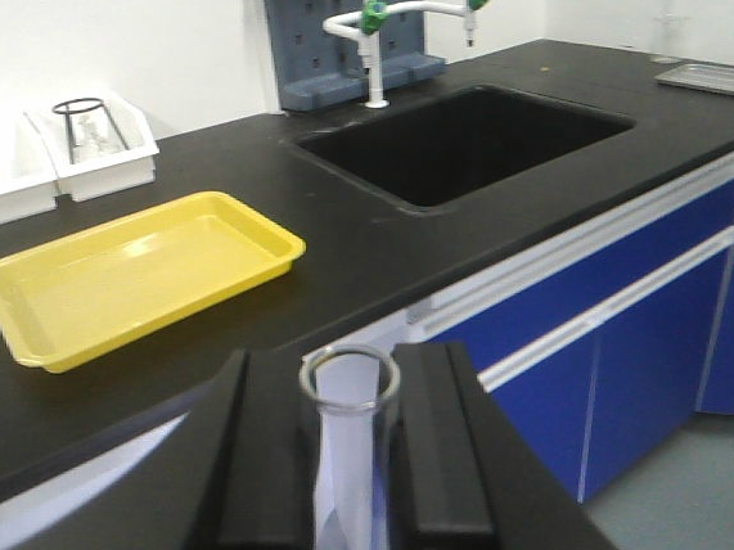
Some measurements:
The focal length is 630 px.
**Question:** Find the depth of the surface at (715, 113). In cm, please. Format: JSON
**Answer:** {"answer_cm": 115.1}

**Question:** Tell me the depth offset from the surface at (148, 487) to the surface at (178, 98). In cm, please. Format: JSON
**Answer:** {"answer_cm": 116.3}

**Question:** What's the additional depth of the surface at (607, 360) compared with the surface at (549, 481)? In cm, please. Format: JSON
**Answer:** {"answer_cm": 106.5}

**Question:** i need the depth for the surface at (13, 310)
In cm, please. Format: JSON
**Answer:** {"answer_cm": 71.9}

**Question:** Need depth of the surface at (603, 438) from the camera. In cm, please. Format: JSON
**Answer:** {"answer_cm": 126.4}

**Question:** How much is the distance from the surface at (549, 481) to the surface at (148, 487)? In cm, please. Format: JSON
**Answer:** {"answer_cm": 5.0}

